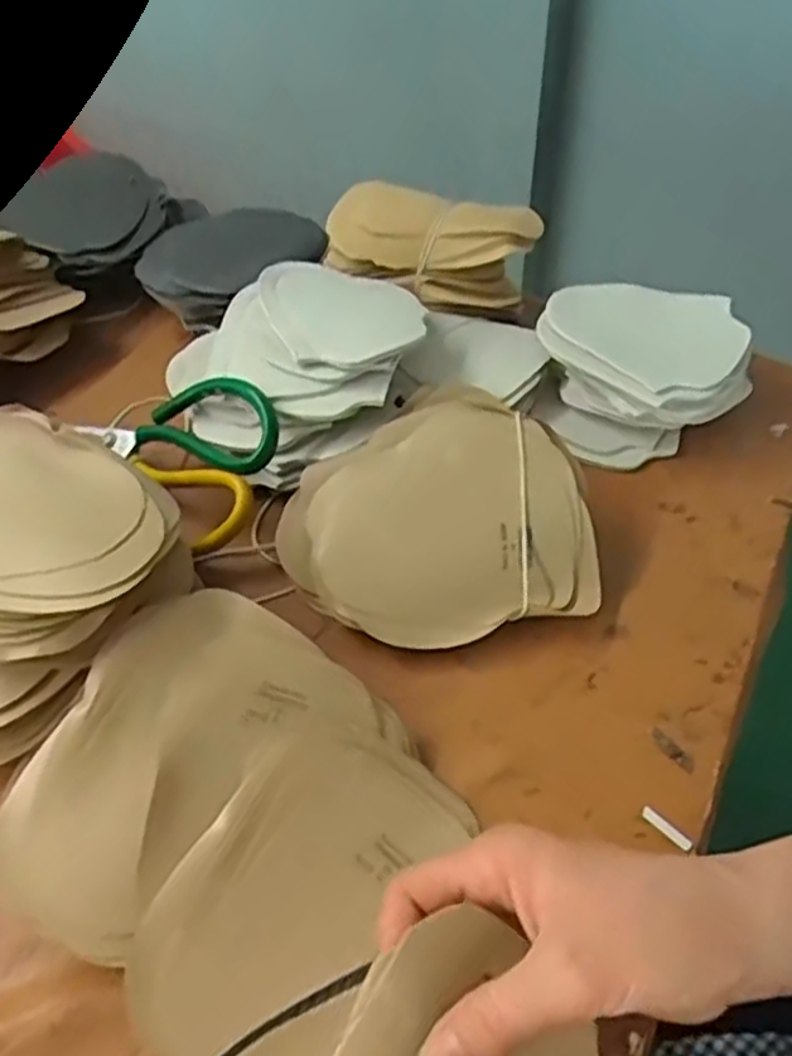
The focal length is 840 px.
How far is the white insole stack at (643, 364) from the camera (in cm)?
55.1
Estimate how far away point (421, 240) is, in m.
0.587
